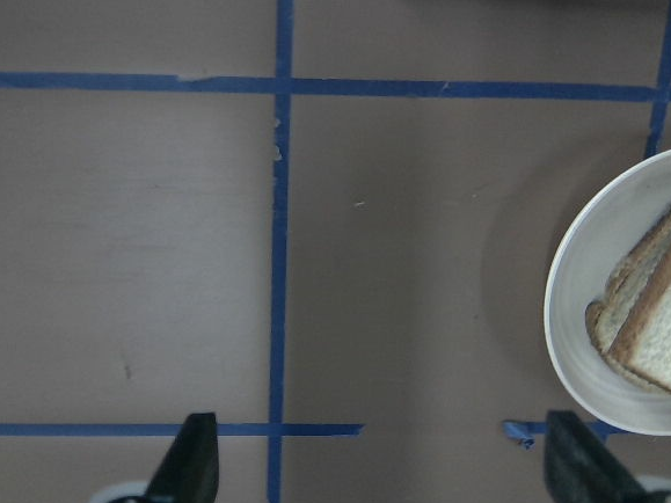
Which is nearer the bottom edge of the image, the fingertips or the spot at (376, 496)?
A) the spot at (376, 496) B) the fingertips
A)
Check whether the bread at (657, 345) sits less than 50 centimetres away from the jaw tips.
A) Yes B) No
A)
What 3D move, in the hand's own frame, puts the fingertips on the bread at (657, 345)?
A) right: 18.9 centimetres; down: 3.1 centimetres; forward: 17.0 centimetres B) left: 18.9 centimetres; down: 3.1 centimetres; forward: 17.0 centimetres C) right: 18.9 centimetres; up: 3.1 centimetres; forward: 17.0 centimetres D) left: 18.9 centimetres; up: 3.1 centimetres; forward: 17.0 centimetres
A)
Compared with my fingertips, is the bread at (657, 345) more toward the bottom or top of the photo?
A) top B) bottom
A)
